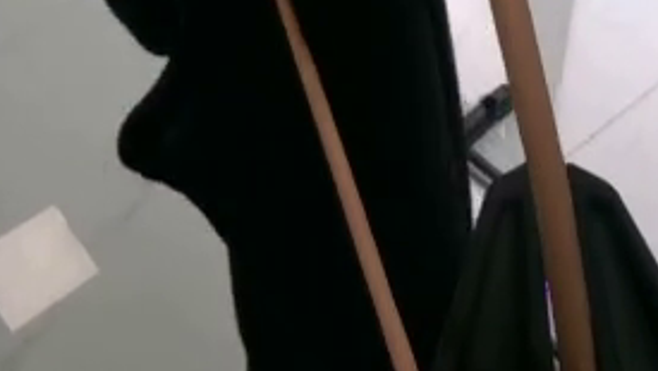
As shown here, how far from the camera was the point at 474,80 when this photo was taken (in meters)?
1.26

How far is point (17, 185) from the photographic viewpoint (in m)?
1.31

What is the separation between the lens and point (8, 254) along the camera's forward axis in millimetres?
1259

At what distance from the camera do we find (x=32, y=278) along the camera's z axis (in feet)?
4.05

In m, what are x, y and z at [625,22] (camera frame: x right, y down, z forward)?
(0.510, -0.282, 1.270)

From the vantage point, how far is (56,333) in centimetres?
118.7

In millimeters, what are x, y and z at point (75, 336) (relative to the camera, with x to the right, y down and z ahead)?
(-350, 216, 1180)

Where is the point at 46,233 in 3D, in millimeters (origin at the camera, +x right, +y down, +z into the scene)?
(-413, 74, 1265)

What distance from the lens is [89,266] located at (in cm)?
122.7

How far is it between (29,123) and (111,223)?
24.4 centimetres

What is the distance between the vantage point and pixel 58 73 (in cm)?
140.6

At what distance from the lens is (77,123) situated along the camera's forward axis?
1353 millimetres

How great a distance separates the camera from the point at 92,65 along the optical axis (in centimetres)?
140.4
